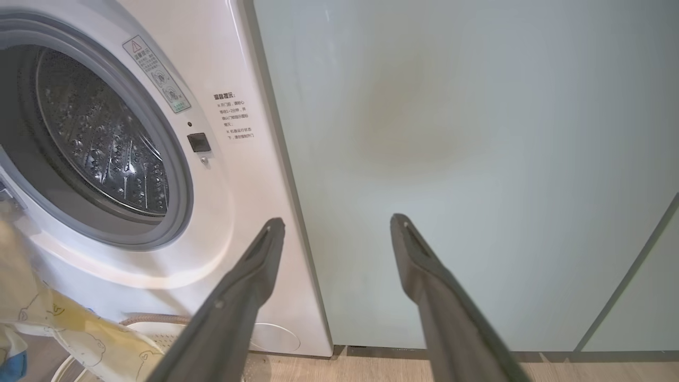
the spot at (421, 279) depth (from camera) - 3.1 inches.
depth order the spot at (190, 289) vs the spot at (490, 269) - farther - The spot at (190, 289).
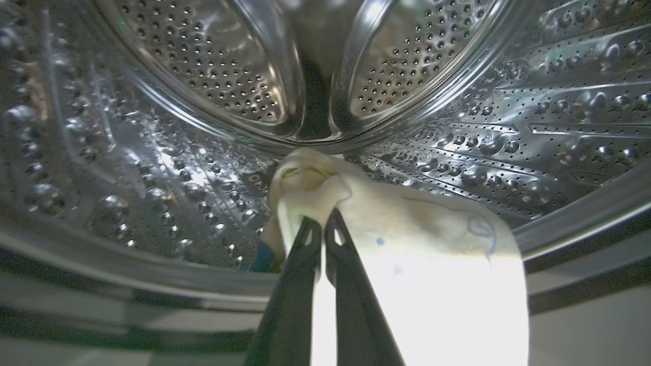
the spot at (474, 71) depth (from camera) - 11.5 inches.
depth order the spot at (229, 333) vs the spot at (407, 24) - farther - The spot at (407, 24).
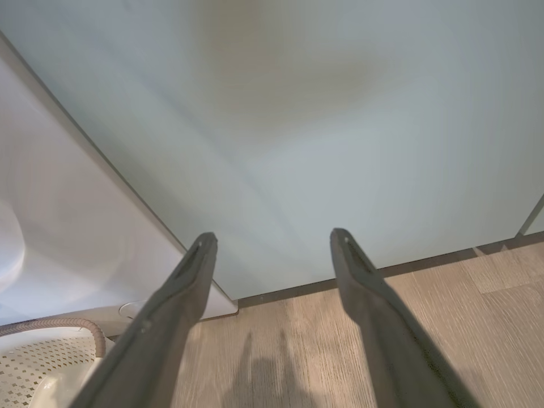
the spot at (489, 192) depth (from camera) - 11.8 inches.
depth order the spot at (250, 122) vs the spot at (140, 40) - farther - The spot at (250, 122).
